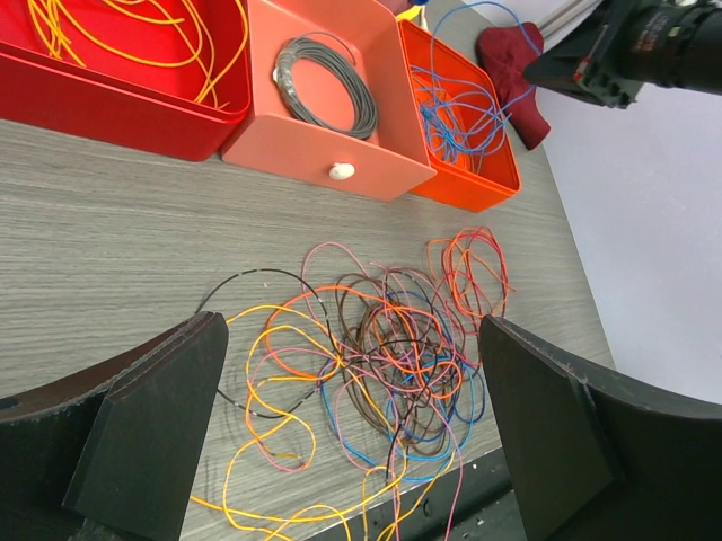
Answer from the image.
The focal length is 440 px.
At what distance from the camera does the point at <525, 152> appear? -> 744 millimeters
Report the depth value at the point at <197, 429>. -> 124 millimeters
Has the point at <639, 36> got more than 200 millimeters of space between it and the camera? Yes or no? -> yes
Where along the depth axis is the point at <149, 187>, counting from the camera? -> 290 millimeters
